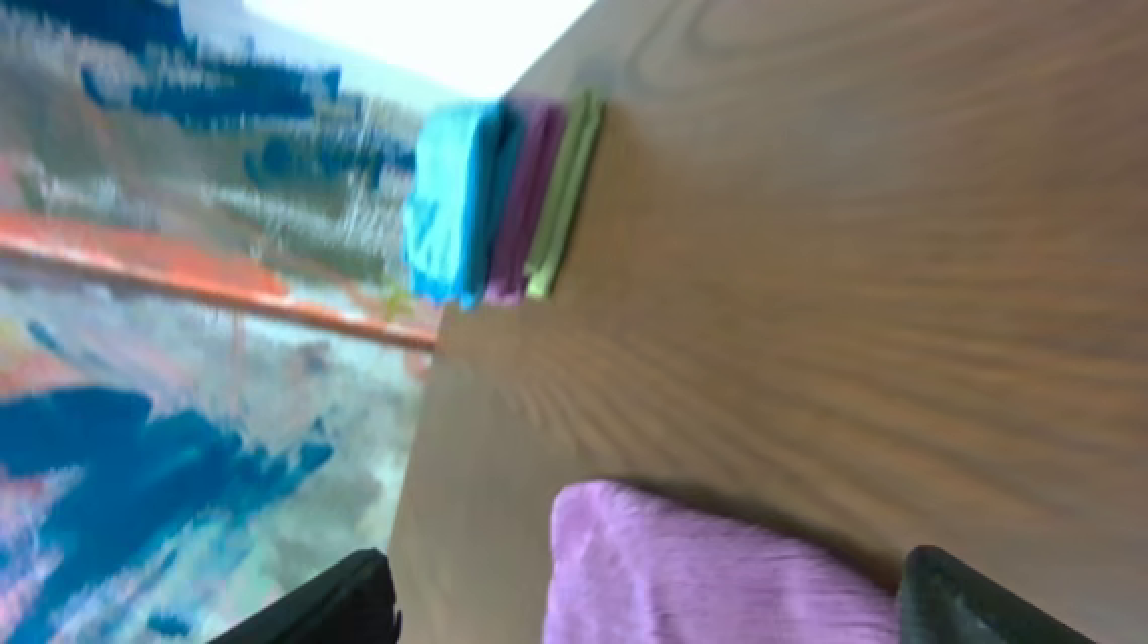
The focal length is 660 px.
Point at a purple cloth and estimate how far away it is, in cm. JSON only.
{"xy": [544, 111], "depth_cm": 46.5}
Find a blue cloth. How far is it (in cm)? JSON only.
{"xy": [472, 133], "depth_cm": 45.2}
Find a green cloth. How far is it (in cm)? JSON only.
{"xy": [544, 260], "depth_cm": 47.5}
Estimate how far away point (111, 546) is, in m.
1.01
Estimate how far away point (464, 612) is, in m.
0.53
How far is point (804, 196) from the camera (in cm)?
24.4
